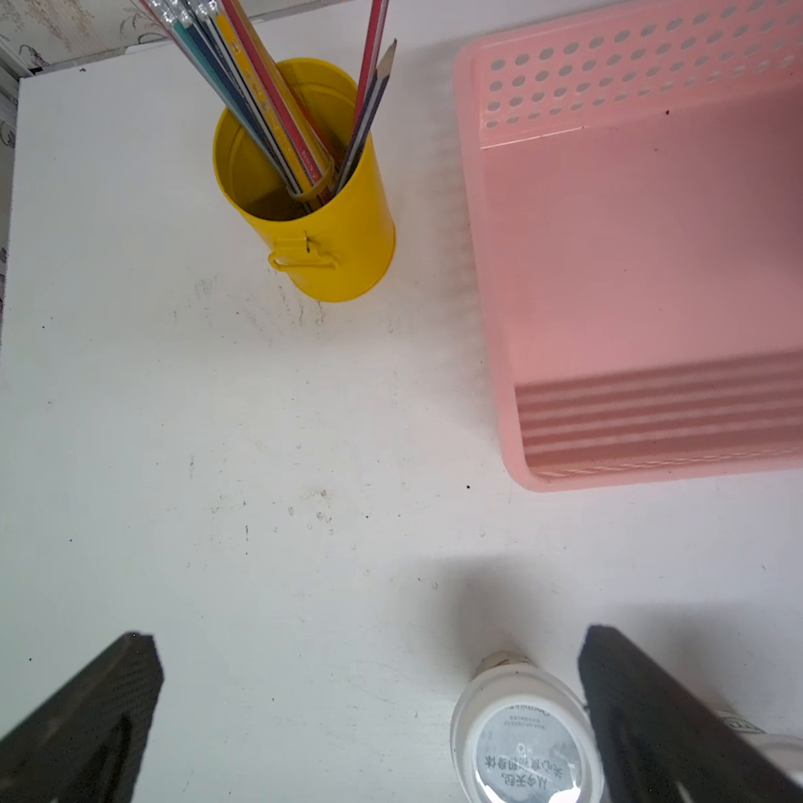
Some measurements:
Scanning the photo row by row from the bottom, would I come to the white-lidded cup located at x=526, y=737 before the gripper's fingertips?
Yes
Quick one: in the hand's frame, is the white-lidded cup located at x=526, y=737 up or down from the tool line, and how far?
Down: 14.4 cm
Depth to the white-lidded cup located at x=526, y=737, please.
21.3 cm
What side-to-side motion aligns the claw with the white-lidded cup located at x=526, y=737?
Right: 7.4 cm
